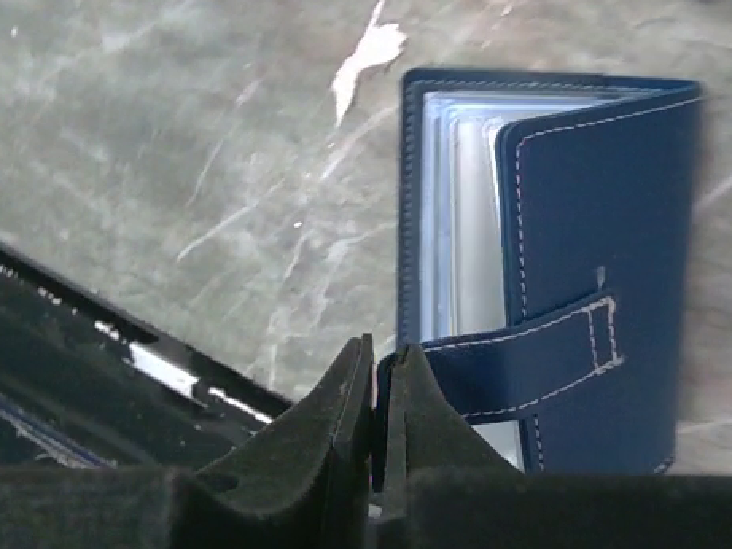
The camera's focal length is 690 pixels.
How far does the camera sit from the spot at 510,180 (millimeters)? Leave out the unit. 150
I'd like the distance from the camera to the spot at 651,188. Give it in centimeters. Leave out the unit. 17.1
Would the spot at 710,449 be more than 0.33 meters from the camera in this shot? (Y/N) N
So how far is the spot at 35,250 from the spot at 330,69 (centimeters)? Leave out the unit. 14.4
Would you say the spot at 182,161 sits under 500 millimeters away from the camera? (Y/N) Y
